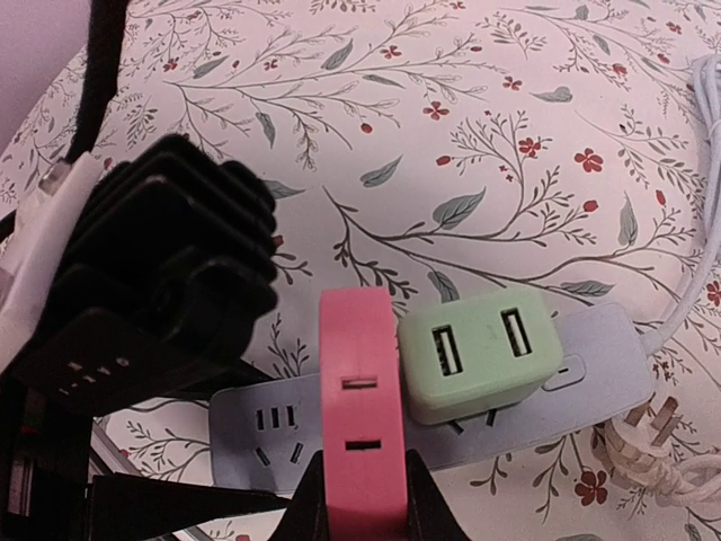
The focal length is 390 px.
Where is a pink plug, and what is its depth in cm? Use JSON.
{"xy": [358, 434], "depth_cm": 7.2}
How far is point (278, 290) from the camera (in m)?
0.191
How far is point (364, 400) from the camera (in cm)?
7.4
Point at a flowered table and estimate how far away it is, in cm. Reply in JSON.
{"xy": [473, 102], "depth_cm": 20.7}
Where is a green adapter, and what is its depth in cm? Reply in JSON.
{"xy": [479, 355], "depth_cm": 8.6}
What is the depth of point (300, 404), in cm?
13.5
